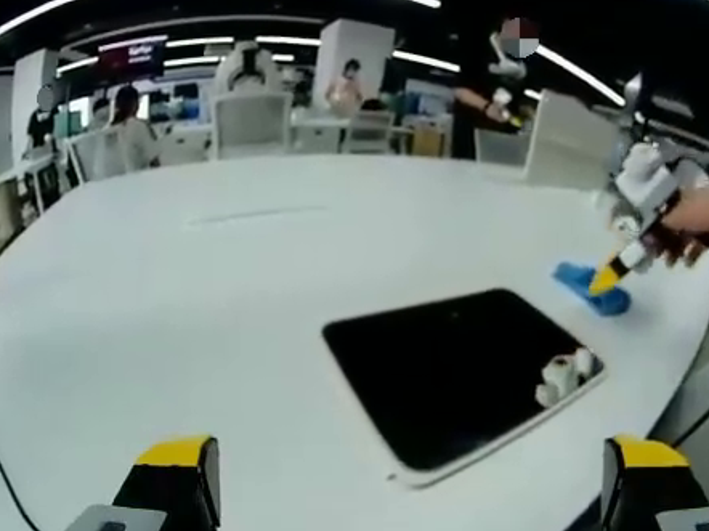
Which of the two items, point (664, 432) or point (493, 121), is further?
point (493, 121)

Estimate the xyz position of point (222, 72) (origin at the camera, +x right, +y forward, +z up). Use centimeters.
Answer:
(-97.4, 200.0, 135.7)

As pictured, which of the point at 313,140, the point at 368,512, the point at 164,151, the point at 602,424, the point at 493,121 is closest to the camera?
the point at 368,512

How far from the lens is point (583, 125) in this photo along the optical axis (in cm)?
108.5

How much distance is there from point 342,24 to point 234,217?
601.2 centimetres

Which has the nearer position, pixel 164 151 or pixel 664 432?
pixel 664 432

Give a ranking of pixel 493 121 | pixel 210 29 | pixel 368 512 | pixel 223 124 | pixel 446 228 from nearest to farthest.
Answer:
pixel 368 512, pixel 446 228, pixel 493 121, pixel 223 124, pixel 210 29

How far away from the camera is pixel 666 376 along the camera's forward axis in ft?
0.78

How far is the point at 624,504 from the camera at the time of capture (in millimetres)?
50

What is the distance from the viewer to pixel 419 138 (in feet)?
12.80

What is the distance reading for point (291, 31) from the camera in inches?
196.10

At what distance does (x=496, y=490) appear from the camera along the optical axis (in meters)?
0.16

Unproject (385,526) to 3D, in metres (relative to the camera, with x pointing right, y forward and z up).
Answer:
(0.012, 0.142, -0.138)

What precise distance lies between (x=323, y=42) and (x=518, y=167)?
17.769 ft

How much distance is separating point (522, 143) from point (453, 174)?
78.2 centimetres

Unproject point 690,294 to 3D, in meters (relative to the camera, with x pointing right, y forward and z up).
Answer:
(0.677, 0.435, -0.043)

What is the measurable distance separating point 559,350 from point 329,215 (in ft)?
1.37

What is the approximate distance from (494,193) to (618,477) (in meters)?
0.92

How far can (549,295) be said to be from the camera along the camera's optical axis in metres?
0.38

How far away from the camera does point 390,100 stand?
406.1cm

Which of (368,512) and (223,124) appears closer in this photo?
(368,512)

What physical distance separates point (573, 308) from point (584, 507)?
27.5cm

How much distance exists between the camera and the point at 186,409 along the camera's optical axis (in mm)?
203
